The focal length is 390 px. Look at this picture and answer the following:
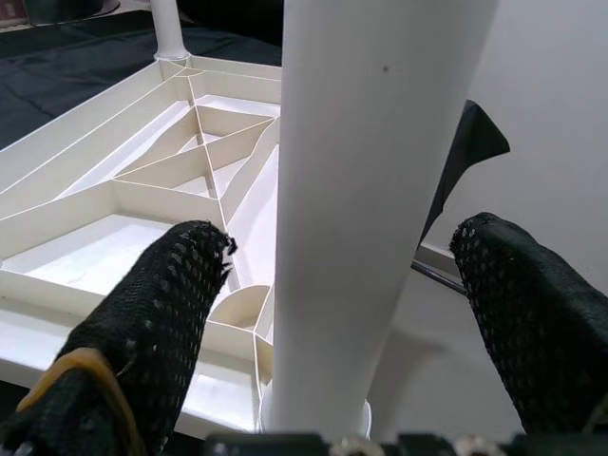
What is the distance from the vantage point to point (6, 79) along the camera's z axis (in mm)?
576

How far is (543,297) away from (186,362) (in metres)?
0.067

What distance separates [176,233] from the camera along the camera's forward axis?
87 millimetres

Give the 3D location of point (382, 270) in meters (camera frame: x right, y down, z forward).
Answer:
(0.019, 0.011, 0.093)

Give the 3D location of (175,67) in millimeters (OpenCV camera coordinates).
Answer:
(-189, -231, 558)

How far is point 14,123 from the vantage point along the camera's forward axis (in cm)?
45.6

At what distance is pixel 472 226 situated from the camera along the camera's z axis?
95 mm

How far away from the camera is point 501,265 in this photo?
0.081 meters

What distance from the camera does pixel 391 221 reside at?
0.084 meters

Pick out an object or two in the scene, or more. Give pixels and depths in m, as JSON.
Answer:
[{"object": "white leg", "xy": [370, 189], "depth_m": 0.079}]

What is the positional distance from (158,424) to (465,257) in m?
0.076

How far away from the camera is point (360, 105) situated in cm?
7.1

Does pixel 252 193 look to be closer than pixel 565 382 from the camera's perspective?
No

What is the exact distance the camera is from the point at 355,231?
0.279 ft

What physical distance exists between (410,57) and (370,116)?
0.040 feet

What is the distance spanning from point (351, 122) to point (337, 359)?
7.0 centimetres

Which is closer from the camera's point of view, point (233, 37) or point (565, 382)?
point (565, 382)

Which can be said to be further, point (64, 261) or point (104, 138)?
point (104, 138)
